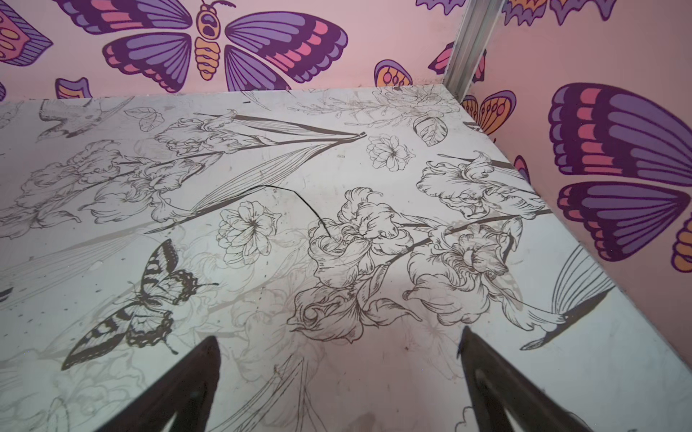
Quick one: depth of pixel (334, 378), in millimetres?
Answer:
Approximately 150mm.
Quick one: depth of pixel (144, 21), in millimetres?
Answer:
Approximately 321mm.
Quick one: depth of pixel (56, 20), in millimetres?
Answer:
Approximately 307mm.
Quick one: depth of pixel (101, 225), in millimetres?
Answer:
Approximately 212mm.
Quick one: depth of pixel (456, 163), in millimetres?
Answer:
Approximately 281mm.
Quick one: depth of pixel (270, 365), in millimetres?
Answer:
Approximately 153mm.
